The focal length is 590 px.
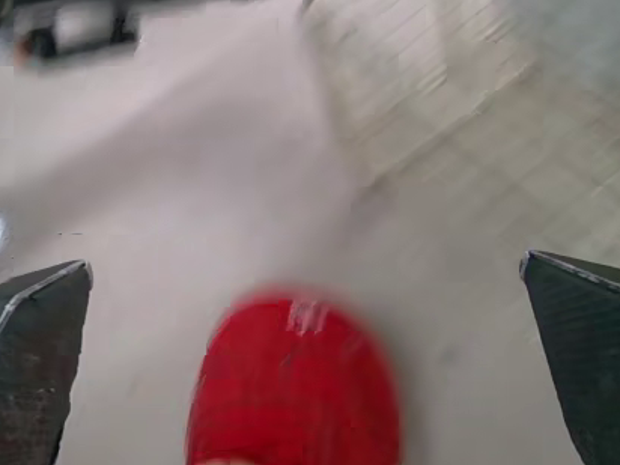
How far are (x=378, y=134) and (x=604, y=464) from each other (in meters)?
0.24

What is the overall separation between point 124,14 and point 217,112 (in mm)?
164

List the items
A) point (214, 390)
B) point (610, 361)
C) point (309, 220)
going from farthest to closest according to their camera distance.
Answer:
point (309, 220)
point (214, 390)
point (610, 361)

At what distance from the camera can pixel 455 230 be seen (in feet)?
0.92

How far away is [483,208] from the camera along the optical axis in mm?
284

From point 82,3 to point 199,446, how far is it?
0.16m

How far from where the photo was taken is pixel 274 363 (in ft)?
0.72

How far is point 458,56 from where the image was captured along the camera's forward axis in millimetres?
285

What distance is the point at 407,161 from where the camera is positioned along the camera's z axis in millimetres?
310

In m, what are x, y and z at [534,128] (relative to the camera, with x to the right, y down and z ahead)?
(0.110, -0.051, 0.298)

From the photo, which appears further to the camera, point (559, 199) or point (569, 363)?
point (559, 199)

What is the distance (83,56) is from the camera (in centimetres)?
20.2

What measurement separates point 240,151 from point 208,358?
0.15 metres

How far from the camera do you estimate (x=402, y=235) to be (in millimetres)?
286

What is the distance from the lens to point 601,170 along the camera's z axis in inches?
10.92

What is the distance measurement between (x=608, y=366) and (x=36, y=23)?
0.613 feet

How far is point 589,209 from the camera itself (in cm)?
26.9

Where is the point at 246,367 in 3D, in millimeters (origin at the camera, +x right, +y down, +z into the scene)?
(-25, 51, 222)

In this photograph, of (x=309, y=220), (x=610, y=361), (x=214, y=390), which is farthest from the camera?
(x=309, y=220)

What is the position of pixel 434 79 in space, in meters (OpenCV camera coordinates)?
(0.060, -0.075, 0.290)

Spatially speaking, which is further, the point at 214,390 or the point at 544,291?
the point at 214,390

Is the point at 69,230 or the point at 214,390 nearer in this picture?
the point at 214,390

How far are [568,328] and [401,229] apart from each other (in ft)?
0.64
